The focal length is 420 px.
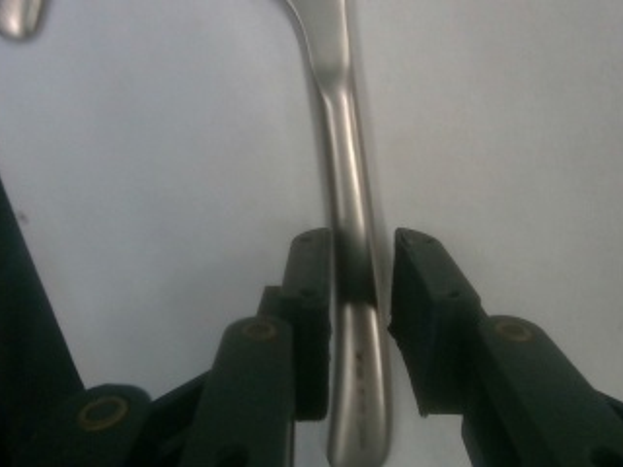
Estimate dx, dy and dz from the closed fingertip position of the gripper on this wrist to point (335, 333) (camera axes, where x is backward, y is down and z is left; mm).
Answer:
(14, 17, 7)

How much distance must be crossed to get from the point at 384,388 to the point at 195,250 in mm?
64

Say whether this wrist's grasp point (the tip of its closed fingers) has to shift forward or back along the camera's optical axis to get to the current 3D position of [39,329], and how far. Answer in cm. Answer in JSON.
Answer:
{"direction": "forward", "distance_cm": 5.0}

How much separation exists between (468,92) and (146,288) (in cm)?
10.6

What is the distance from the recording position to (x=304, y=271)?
8.1 centimetres

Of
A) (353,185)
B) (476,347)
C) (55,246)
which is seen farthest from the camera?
(55,246)

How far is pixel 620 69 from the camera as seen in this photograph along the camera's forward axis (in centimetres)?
11.2

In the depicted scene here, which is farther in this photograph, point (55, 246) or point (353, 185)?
point (55, 246)

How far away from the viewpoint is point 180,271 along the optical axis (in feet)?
0.404

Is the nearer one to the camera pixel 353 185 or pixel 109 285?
pixel 353 185

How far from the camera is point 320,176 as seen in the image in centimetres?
11.3

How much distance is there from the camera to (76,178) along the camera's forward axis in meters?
0.121

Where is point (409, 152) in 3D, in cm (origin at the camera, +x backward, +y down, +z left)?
(-11.7, -2.2, -2.7)

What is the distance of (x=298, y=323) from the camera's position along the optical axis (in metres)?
0.071

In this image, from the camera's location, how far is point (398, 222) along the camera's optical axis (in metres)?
0.117

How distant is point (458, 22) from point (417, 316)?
0.083 meters

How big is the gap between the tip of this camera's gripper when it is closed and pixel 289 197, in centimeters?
2.6

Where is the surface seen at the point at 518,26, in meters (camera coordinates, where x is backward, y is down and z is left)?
(-0.112, -0.056, -0.056)

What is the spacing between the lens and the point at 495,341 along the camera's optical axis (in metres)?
0.063

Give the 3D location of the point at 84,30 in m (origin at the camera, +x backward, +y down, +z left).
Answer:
(-0.116, -0.055, 0.062)

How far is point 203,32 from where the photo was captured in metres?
0.115

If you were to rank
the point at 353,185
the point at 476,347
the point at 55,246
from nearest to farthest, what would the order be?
the point at 476,347 < the point at 353,185 < the point at 55,246

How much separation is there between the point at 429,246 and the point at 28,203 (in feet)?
0.366

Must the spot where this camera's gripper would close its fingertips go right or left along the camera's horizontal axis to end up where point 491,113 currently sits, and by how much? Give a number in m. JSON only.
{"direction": "right", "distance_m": 0.037}

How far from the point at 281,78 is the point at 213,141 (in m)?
0.025

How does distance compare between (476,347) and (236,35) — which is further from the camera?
(236,35)

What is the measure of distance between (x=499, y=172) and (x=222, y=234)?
80 mm
